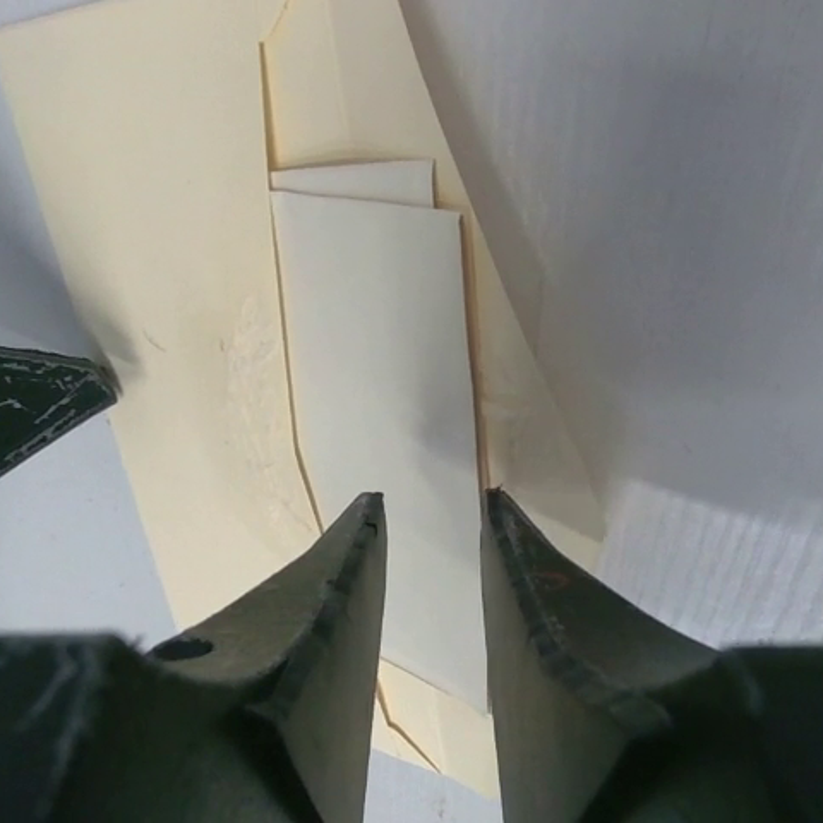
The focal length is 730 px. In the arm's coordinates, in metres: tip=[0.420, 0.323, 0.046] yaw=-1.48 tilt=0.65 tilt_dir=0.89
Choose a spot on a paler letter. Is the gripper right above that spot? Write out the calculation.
Paler letter: at (371, 343)
Going straight down, the gripper lands at: (478, 456)
Offset right in the image ~ -0.027 m
Offset up in the image ~ 0.023 m
Image right, in the arm's axes = (cos(yaw), sin(yaw)) = (cos(-1.48), sin(-1.48)) = (0.091, -0.996)
Image up, in the arm's axes = (-sin(yaw), cos(yaw)) = (0.996, 0.091)
Move = offset right * image right + offset up * image up = -0.027 * (0.091, -0.996) + 0.023 * (0.996, 0.091) = (0.020, 0.029) m
Goal = tip + move = (0.420, 0.323) + (0.020, 0.029) = (0.440, 0.352) m
Distance to move = sqrt(0.020**2 + 0.029**2) = 0.035 m
Lined up (within 0.02 m)? 0.035 >= 0.02, so no
